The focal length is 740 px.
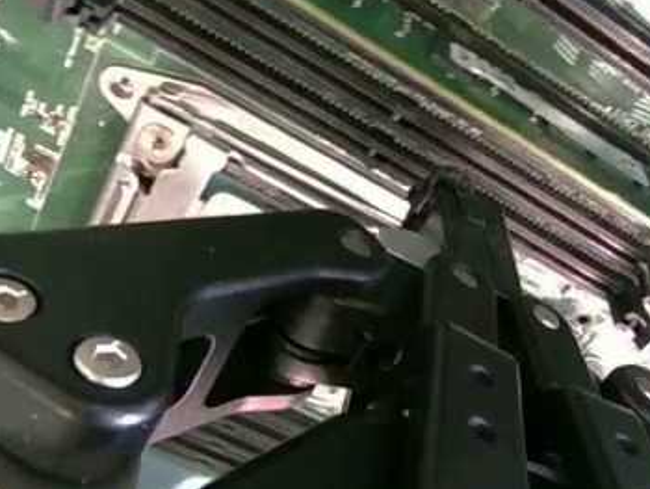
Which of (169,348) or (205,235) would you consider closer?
(169,348)

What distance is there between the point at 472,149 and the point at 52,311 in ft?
0.341

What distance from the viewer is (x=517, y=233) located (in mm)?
172

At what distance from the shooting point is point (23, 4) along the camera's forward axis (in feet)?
0.530

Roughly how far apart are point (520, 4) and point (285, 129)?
0.059m

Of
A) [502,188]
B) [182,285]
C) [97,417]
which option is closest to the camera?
[97,417]

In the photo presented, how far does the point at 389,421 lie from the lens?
0.288ft

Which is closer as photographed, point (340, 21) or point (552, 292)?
point (340, 21)

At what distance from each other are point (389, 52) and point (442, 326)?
1.89 inches

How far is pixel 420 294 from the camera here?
0.386 ft

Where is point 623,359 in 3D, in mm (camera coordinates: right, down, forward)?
(82, 32, 194)

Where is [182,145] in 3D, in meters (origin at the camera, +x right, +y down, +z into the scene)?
(-0.031, -0.022, 0.169)

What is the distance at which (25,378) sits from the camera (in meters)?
0.071

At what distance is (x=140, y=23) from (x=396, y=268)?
7.7 cm

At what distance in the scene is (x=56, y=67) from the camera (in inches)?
6.64

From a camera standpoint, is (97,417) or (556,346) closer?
(97,417)

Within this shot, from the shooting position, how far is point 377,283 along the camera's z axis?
0.366ft

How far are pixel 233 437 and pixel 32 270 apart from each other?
0.516 feet

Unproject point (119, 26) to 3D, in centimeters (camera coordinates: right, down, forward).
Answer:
(-4.3, -4.5, 16.1)

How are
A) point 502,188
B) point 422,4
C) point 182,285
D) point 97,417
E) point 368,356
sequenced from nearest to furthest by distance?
point 97,417 < point 182,285 < point 368,356 < point 422,4 < point 502,188

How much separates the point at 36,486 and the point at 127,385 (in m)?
0.013

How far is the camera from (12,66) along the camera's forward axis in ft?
0.559

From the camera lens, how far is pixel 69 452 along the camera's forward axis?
2.85 inches
